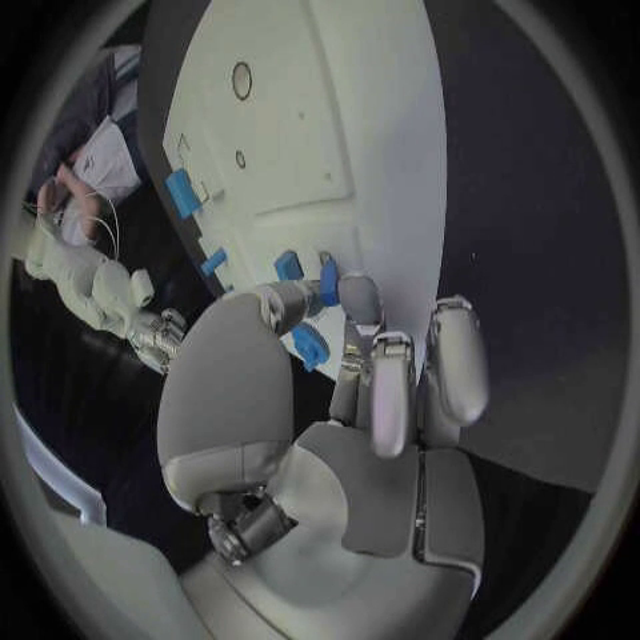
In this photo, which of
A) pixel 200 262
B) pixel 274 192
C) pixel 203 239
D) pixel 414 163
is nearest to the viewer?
pixel 414 163

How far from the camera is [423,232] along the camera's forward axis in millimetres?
79

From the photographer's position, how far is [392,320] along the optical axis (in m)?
0.127

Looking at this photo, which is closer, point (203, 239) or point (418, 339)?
point (418, 339)

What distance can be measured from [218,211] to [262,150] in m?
0.142

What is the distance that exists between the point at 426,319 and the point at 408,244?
0.141 feet

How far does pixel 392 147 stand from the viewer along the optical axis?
64 millimetres

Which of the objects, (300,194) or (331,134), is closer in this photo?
(331,134)

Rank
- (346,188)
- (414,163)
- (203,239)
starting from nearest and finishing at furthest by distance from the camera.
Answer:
(414,163) → (346,188) → (203,239)

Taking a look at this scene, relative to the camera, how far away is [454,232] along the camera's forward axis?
7.0 centimetres

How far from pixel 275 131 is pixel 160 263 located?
0.655m

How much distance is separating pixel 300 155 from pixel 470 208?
90 mm

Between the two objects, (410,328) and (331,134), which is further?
(410,328)

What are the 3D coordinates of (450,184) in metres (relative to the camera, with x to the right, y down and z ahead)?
(0.057, -0.048, 0.060)

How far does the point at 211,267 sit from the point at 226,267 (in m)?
0.050

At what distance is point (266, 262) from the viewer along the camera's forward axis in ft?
0.622

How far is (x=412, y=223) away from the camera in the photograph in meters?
0.080

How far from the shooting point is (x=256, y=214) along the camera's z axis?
15.3 centimetres

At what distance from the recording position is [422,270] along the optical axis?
0.091 metres

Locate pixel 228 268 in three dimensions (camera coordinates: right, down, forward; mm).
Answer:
(-148, -66, 266)

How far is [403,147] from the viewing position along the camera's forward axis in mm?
62

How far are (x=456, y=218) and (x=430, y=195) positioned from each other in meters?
0.015

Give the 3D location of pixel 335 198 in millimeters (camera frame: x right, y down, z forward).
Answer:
(8, -54, 92)
